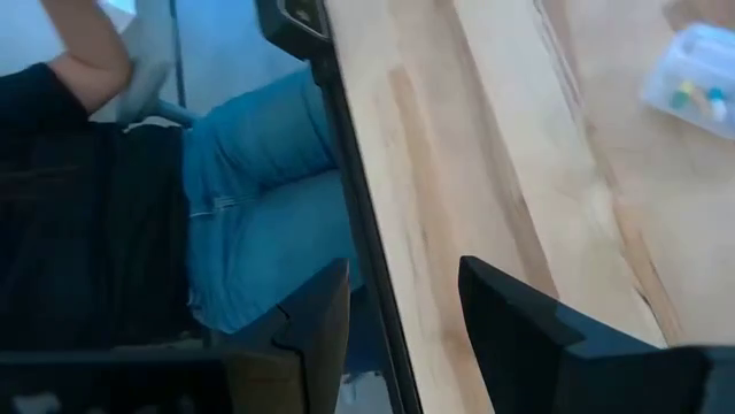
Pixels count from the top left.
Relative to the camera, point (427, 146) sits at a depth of 23.8 cm.
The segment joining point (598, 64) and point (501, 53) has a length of 5.3 cm.
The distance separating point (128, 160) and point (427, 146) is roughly 49.9 cm.
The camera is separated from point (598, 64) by 18.8 cm.
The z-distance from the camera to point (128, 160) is 53.8 cm.
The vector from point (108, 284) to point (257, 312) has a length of 19.0 cm.
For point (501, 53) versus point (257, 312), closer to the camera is point (501, 53).
